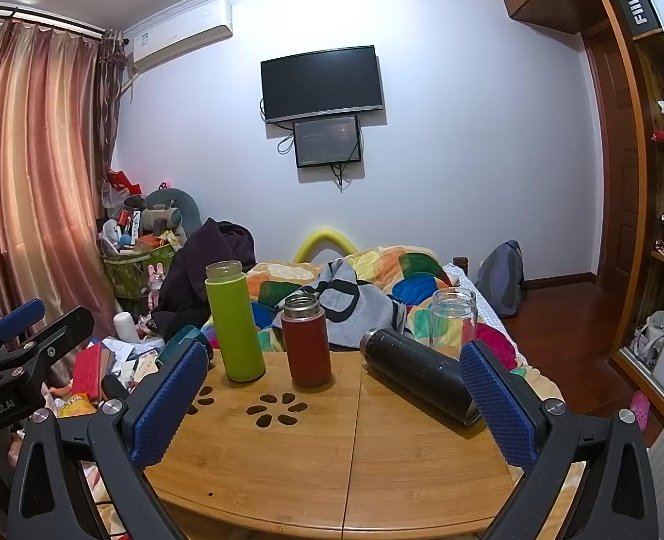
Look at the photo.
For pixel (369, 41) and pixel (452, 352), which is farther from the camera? pixel (369, 41)
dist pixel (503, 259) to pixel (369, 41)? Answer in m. approximately 1.67 m
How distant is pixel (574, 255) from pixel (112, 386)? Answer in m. approximately 2.88 m
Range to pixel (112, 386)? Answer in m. approximately 0.64 m
